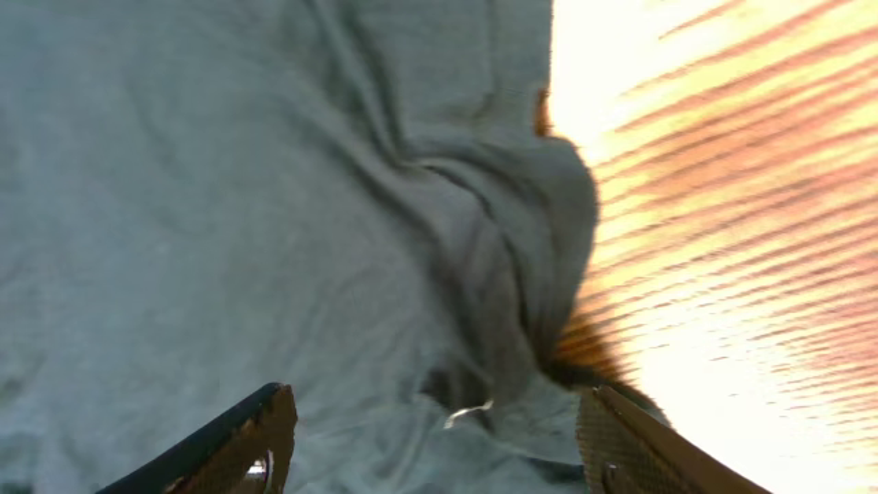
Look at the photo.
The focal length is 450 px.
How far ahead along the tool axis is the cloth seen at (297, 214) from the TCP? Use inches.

About 3.6 in, forward only.

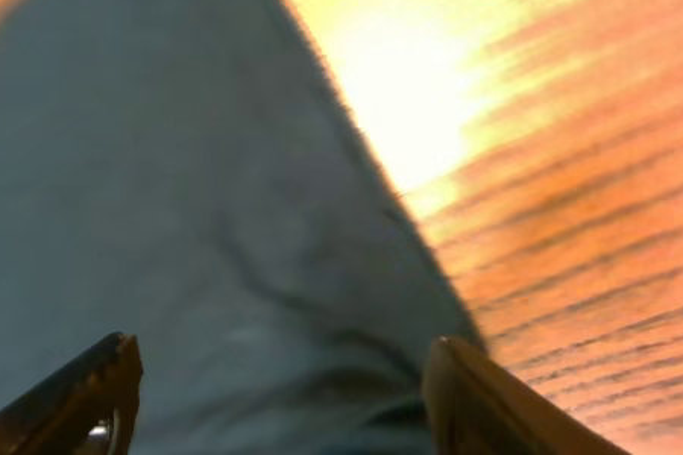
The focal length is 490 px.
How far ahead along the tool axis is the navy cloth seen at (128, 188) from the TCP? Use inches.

About 4.2 in, forward only.

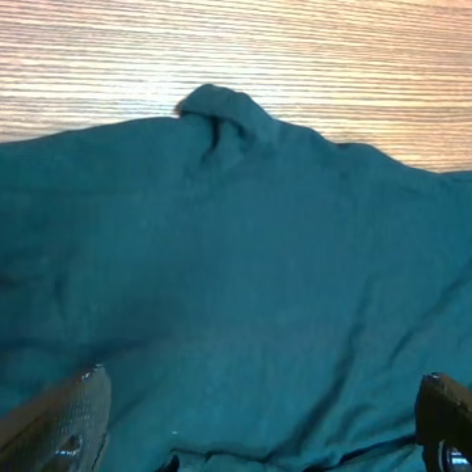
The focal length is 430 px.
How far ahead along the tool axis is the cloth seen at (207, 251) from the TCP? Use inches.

About 6.6 in, forward only.

